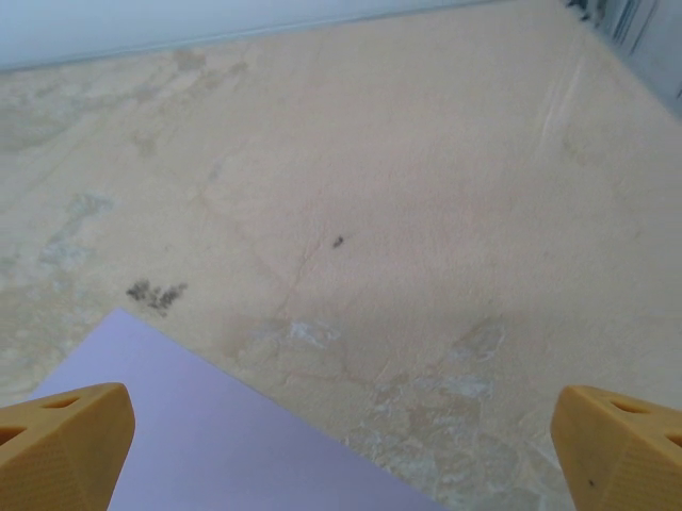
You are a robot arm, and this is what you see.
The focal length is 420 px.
camera range to the paper at [214, 427]: 174 mm
sensor-to-point at [493, 358] distance: 180 mm
the point at [342, 286] z-depth: 209 mm
dist the paper at [214, 427] to the point at [290, 69]: 276 mm
camera-to-point at [528, 105] distance: 281 mm
the point at [18, 299] distance from lens: 224 mm
